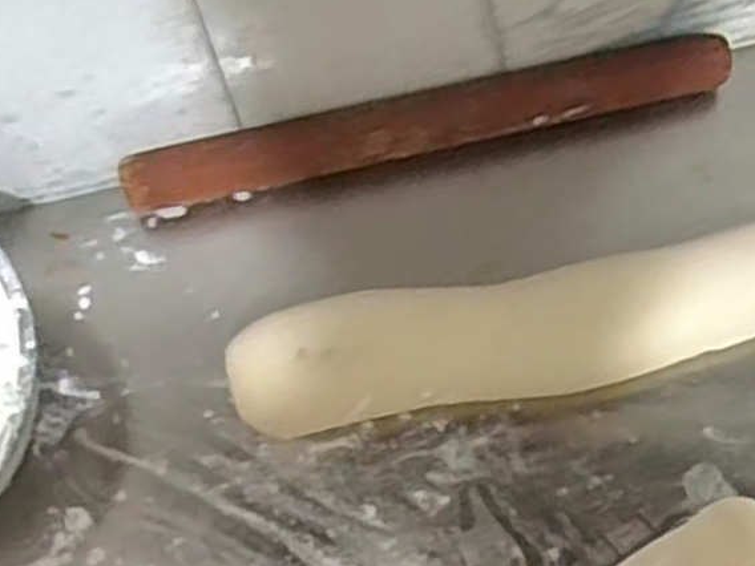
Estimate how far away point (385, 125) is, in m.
0.57
